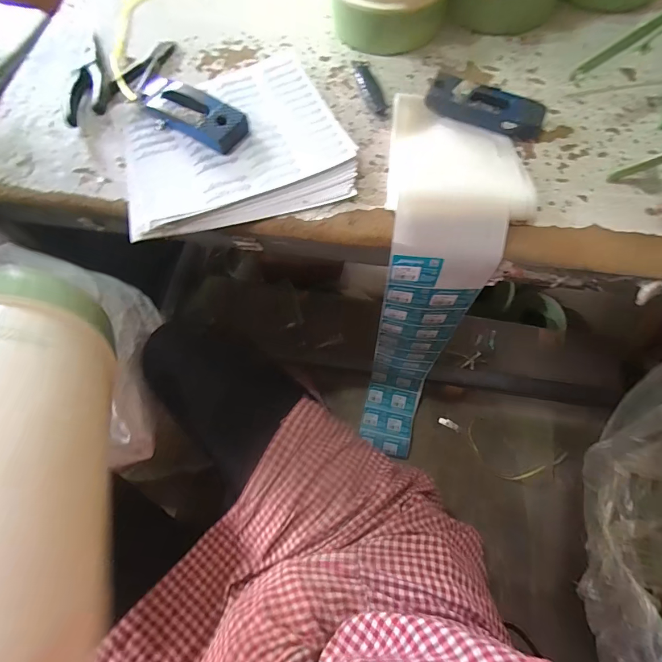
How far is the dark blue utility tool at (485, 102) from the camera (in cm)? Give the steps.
Edge pixels: (428, 89), (542, 126)
Real span across the view ≈ 14.0 cm
Apparent span = sqrt((542 - 428)^2 + (126 - 89)^2) = 120 px
Focal length ≈ 370 px
Depth = focal length * real span / apparent span = 370 * 14.0 / 120 = 43.2 cm
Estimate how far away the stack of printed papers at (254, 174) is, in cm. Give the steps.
Edge pixels: (126, 194), (357, 146)
Real span across the view ≈ 27.2 cm
Apparent span = sqrt((357 - 126)^2 + (194 - 146)^2) = 236 px
Depth = focal length * real span / apparent span = 370 * 27.2 / 236 = 42.6 cm
